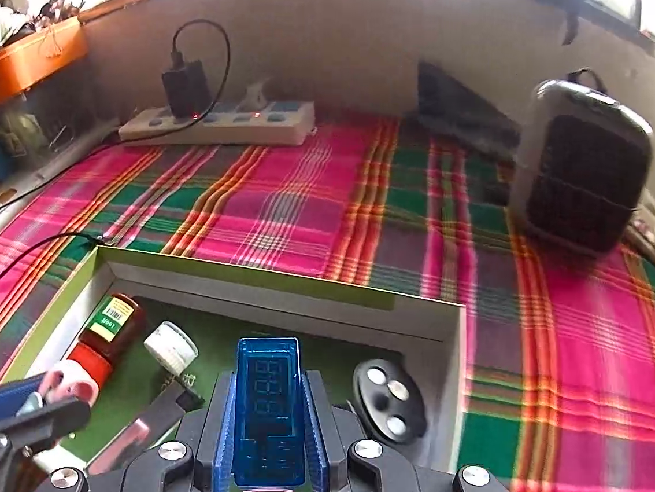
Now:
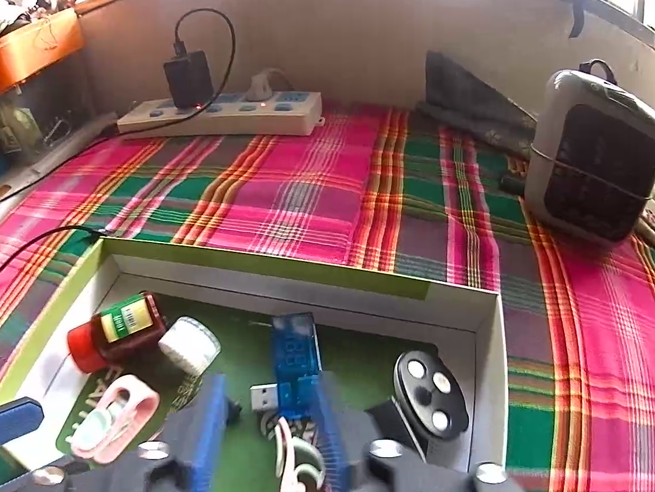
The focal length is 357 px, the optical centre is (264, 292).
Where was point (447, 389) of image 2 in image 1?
[404, 396]
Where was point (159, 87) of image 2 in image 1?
[158, 96]
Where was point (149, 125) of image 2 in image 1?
[148, 133]
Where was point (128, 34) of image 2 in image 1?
[129, 43]
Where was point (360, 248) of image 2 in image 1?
[338, 258]
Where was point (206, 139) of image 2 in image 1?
[201, 148]
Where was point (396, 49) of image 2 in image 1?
[389, 59]
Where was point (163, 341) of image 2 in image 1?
[148, 343]
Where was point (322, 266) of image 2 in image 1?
[298, 278]
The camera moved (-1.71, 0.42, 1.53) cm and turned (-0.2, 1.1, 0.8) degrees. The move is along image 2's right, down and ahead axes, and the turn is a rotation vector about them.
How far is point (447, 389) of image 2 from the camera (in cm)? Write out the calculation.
Match in image 1: (404, 396)
Lens distortion: too large to triangulate
Depth ≈ 14.4 cm
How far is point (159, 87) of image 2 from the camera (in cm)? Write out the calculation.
Match in image 1: (158, 96)
Lens distortion: too large to triangulate
Depth ≈ 46.7 cm
